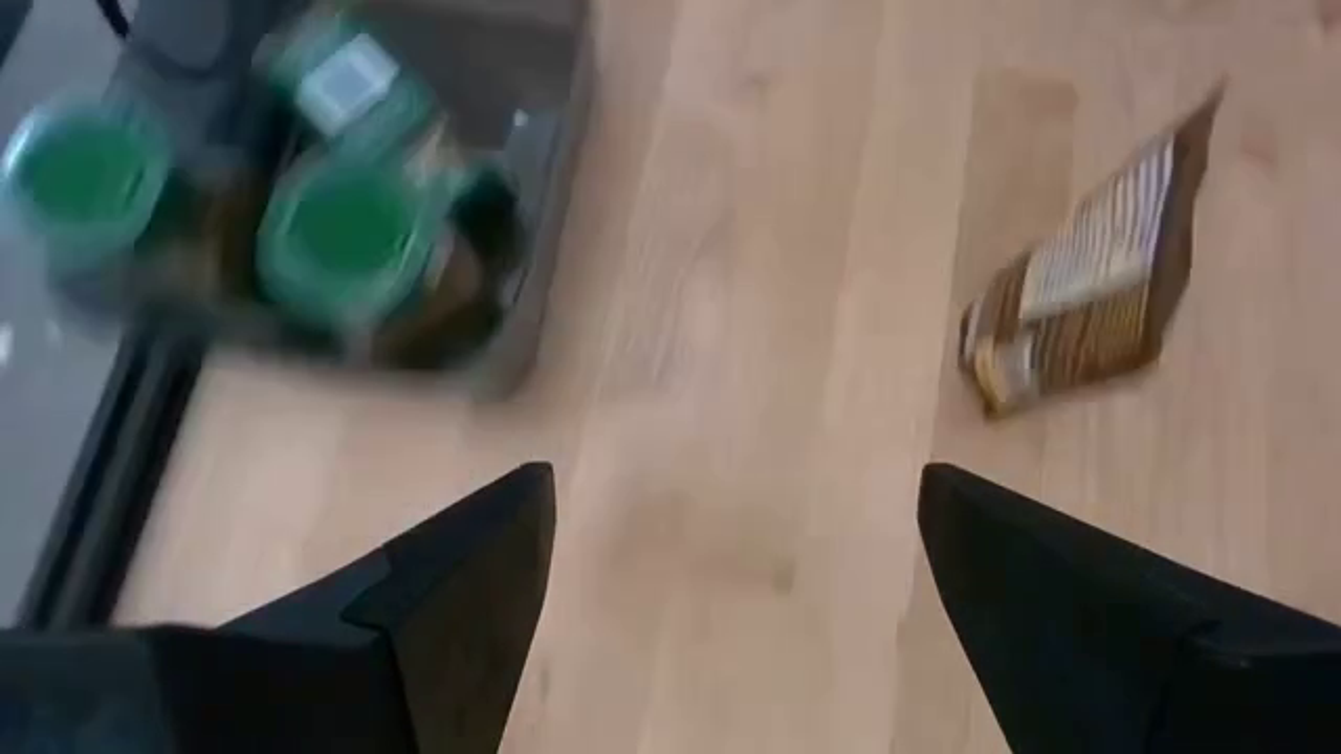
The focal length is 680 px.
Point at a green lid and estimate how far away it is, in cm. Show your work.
Pixel: (350, 220)
Opposite edges: (262, 228), (427, 260)
Span in the image = √((427 − 262)² + (260 − 228)²) = 168 px
True span ≈ 4.2 cm
Depth = focal length × true span ÷ span in the image = 680 × 4.2 ÷ 168 = 17.0 cm
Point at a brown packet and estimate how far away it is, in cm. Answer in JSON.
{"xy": [1063, 325], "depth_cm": 21.4}
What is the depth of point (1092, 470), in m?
0.277
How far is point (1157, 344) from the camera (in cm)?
16.8
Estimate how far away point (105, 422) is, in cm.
25.2
